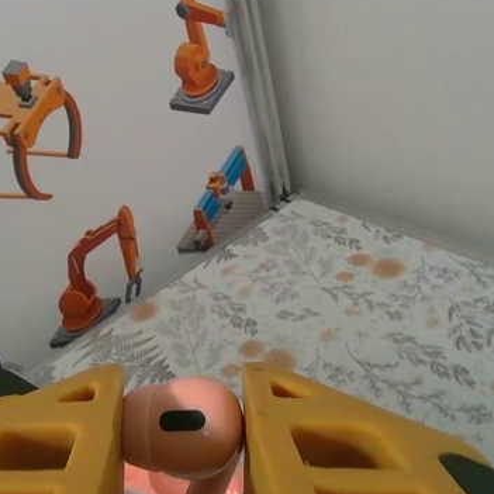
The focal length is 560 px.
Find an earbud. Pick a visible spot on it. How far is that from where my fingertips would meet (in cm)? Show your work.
Where the fingertips would meet: at (183, 393), depth ~ 9.4 cm
Earbud: at (183, 424), depth ~ 8.2 cm
Ahead = object depth - fingertip depth = 8.2 - 9.4 = -1.2 cm
Right of the fingertips ~ 0.0 cm
Down from the fingertips ~ 0.0 cm
Distance = sqrt(ahead**2 + right**2 + down**2) = sqrt((-1.2)**2 + 0.0**2 + 0.0**2) = 1.2 cm
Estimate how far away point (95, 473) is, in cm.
6.1
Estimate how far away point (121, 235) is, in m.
0.843
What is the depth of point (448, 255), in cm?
71.1
